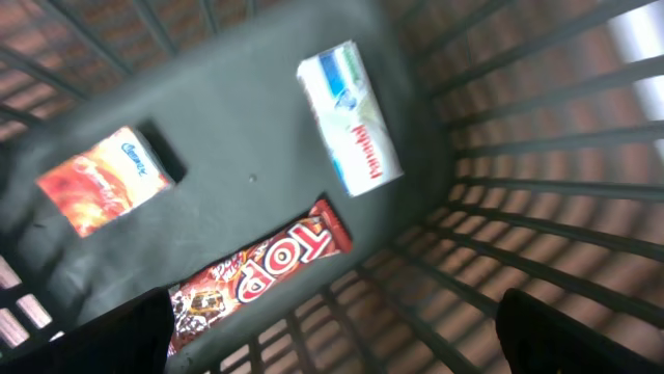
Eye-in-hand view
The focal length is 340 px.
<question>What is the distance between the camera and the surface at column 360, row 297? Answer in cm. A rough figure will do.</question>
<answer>I'd say 26cm.</answer>
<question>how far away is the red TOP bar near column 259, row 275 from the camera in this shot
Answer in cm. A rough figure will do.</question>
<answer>Approximately 28cm.</answer>
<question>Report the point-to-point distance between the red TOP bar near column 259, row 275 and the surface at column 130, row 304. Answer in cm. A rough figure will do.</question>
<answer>Close to 21cm.</answer>
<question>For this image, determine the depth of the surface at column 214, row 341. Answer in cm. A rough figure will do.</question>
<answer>About 29cm.</answer>
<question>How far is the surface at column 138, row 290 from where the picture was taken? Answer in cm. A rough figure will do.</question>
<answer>That's 28cm.</answer>
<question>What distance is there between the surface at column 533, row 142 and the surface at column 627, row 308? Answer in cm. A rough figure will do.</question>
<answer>Approximately 13cm.</answer>
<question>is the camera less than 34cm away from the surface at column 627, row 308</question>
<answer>Yes</answer>
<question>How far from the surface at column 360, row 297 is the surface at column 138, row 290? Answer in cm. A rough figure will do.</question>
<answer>Roughly 18cm.</answer>
